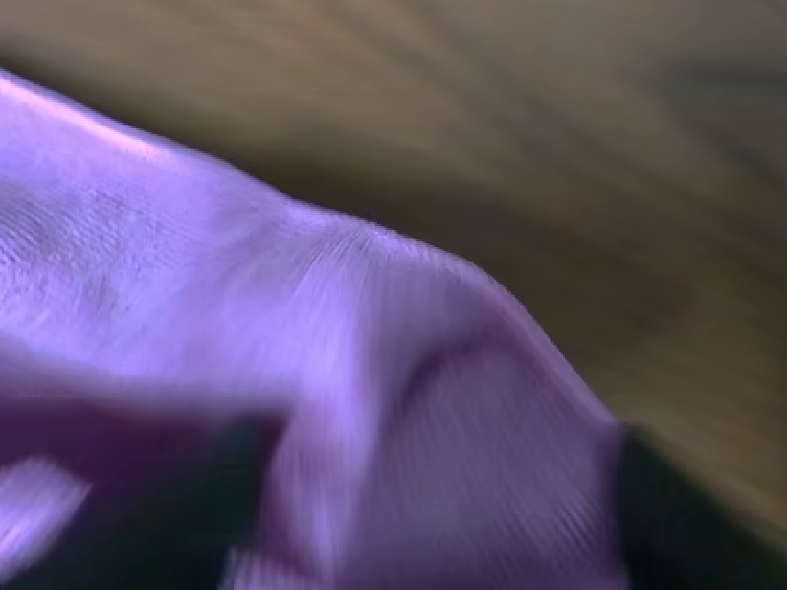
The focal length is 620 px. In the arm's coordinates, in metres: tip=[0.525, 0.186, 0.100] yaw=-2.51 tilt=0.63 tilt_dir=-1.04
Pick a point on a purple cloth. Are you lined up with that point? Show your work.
Purple cloth: at (90, 299)
Spot straight below the gripper: (405, 421)
Offset right in the image ≈ -0.092 m
Offset up in the image ≈ 0.034 m
Image right, in the arm's axes = (cos(yaw), sin(yaw)) = (cos(-2.51), sin(-2.51)) = (-0.807, -0.590)
Image up, in the arm's axes = (-sin(yaw), cos(yaw)) = (0.590, -0.807)
Move = offset right * image right + offset up * image up = -0.092 * (-0.807, -0.590) + 0.034 * (0.590, -0.807) = (0.094, 0.027) m
Target = tip + move = (0.525, 0.186) + (0.094, 0.027) = (0.619, 0.213) m
Distance to move = sqrt(0.094^2 + 0.027^2) = 0.098 m
Lined up (within 0.02 m)? 0.098 >= 0.02, so no
